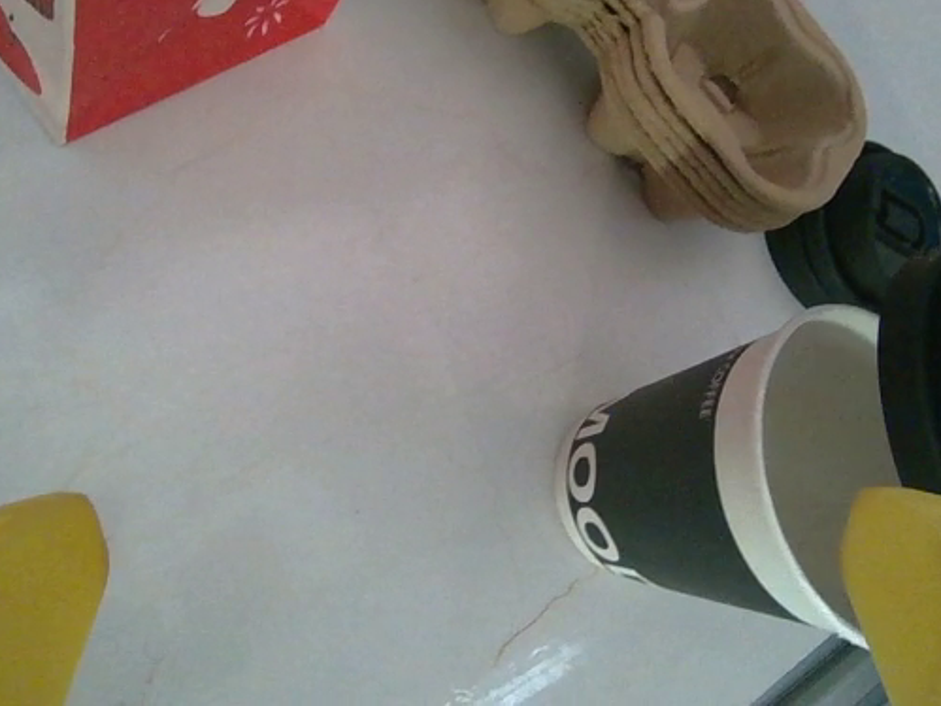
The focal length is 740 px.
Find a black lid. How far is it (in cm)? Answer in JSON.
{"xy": [841, 253], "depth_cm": 33.9}
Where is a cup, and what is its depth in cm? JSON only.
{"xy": [711, 484], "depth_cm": 18.9}
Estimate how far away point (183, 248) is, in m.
0.238
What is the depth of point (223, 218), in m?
0.247
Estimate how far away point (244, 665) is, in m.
0.208
